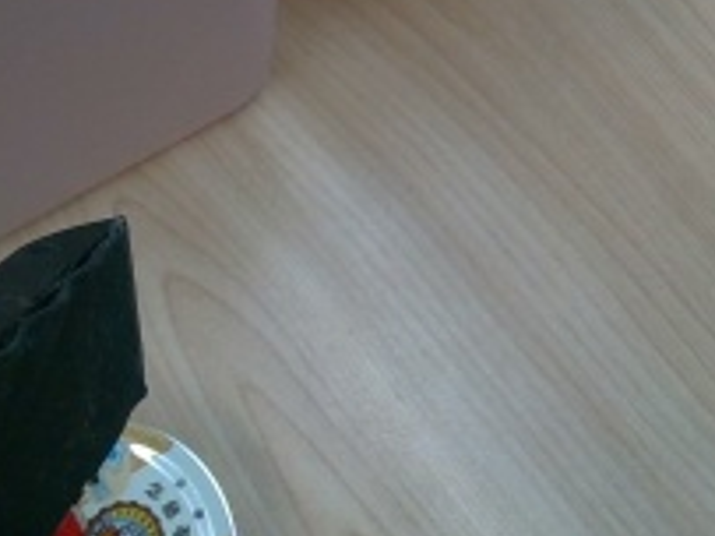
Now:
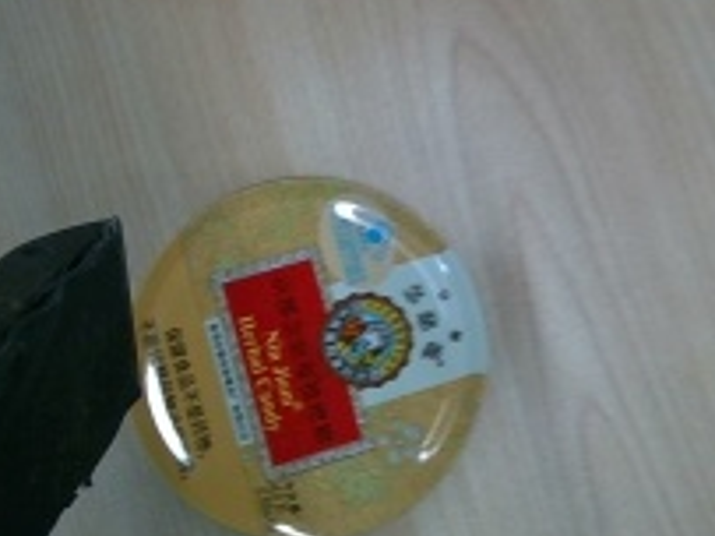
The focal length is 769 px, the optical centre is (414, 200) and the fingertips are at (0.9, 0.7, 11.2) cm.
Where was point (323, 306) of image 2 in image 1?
[80, 527]
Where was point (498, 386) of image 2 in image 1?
out of view
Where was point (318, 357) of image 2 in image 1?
out of view
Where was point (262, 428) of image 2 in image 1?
out of view
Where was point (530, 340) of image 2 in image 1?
[286, 497]
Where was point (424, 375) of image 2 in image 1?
out of view
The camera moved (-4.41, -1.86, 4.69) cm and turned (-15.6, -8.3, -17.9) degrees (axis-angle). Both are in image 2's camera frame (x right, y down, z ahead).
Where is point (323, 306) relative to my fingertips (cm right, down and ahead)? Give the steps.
Match in image 1: (80, 527)
Lens distortion: small
Corrected for the turn = (80, 527) rotated by (15.6, 8.3, 17.9) degrees = (175, 206)
Disparity in x = 175 - 323 = -148 px
Pixels from centre = 175 - 414 = -239 px
Depth = (focal length * move right - pixels from centre * move ahead) / disparity = (769 * (-4.41) - (-239) * 4.69) / (-148) = (-3391.29 - (-1120.91)) / (-148) = -2270.38 / (-148) = 15.3 cm
Right of the camera = (x - centre x) * depth / focal length = (323 - 414) * 15.3 / 769 = -1.8 cm
Down from the camera = (y - centre y) * depth / focal length = (306 - 200) * 15.3 / 769 = 2.1 cm
Offset = (right, down, depth) - fingertips = (-1.8, 2.1, 15.3) - (0.9, 0.7, 11.2) = (-2.7, 1.4, 4.1) cm
Would the fingertips close on that exact spot? no
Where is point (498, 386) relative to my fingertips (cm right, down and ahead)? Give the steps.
Match in image 1: out of view, so can't triangulate
Depth by eye ~ 17.5 cm
Right of the camera = (x - centre x) * depth / focal length = (498 - 414) * 17.5 / 769 = 1.9 cm
Down from the camera = (y - centre y) * depth / focal length = (386 - 200) * 17.5 / 769 = 4.2 cm
Offset = (right, down, depth) - fingertips = (1.9, 4.2, 17.5) - (0.9, 0.7, 11.2) = (1.0, 3.5, 6.3) cm
Would the fingertips close on that exact spot? no
